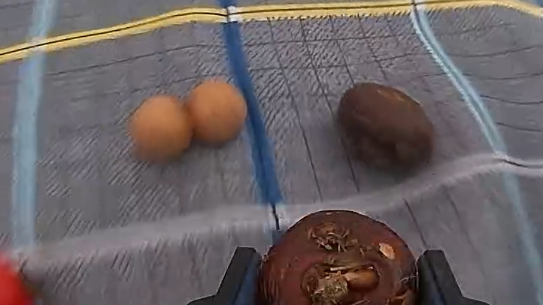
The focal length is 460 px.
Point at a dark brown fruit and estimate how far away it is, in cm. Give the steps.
Position in the image: (337, 291)
Edge pixels: (258, 292), (417, 292)
Span in the image = 417 − 258 = 159 px
True span ≈ 3.8 cm
Depth = focal length × true span / span in the image = 460 × 3.8 / 159 = 11.0 cm
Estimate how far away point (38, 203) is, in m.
0.158
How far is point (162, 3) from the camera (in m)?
0.227
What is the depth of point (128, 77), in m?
0.198
